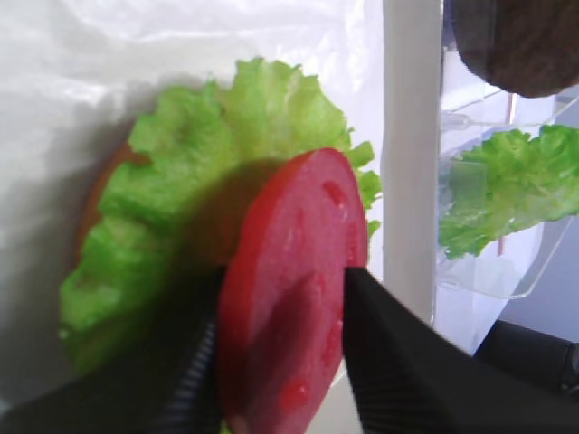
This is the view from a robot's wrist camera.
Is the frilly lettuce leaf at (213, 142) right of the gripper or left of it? left
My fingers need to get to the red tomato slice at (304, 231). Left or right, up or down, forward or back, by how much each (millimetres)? 2 millimeters right, 23 millimeters up, 5 millimeters back
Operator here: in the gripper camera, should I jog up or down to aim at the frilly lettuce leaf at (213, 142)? up
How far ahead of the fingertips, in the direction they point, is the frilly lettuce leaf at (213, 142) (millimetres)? about 7 millimeters
